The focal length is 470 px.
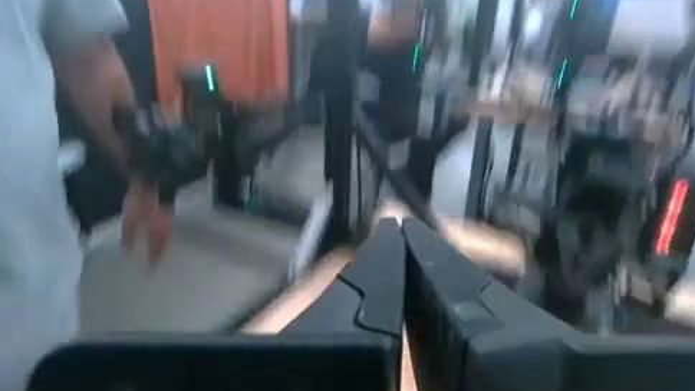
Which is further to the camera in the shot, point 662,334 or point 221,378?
point 662,334

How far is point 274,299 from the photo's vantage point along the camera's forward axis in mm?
668

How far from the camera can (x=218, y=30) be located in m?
2.017

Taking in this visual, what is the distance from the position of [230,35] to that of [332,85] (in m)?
1.568

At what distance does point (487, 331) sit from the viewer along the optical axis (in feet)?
0.203

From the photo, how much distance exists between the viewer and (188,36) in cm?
192.2

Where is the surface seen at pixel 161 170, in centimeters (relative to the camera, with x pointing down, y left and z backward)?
(-3.8, 27.4, -68.9)

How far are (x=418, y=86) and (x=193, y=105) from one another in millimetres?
1732

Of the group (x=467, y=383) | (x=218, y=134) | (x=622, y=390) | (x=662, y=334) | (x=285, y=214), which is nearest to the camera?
(x=622, y=390)

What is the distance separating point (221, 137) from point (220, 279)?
0.240m

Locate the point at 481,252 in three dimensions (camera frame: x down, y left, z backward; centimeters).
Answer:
(8.9, -21.3, -74.3)

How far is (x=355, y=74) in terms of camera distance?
67.0cm

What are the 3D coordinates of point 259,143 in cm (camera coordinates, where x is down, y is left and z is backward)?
(-8.8, 14.7, -77.5)

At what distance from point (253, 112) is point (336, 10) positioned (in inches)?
8.74

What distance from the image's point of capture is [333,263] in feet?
2.477

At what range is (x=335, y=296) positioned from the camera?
0.234ft

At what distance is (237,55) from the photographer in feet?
6.924

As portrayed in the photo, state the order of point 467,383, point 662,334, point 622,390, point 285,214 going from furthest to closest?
point 285,214 → point 662,334 → point 467,383 → point 622,390

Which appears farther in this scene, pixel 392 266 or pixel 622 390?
pixel 392 266

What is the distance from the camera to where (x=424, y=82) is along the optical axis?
2277mm

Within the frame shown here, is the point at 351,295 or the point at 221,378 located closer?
the point at 221,378

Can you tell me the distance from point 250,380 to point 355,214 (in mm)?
747

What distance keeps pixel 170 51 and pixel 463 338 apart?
2.055m
